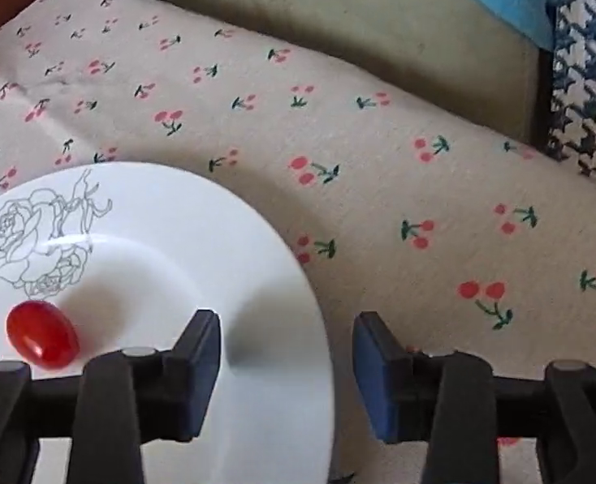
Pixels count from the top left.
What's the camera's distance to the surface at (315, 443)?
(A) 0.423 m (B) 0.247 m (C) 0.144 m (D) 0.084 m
(C) 0.144 m
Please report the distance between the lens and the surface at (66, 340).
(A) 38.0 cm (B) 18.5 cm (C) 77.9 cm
(B) 18.5 cm
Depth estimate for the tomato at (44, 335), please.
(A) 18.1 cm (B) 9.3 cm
(A) 18.1 cm
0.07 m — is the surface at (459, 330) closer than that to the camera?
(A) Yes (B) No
(B) No
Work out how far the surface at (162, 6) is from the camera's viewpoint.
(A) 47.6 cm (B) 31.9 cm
(B) 31.9 cm
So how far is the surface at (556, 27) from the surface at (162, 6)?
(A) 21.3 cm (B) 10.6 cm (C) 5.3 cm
(A) 21.3 cm
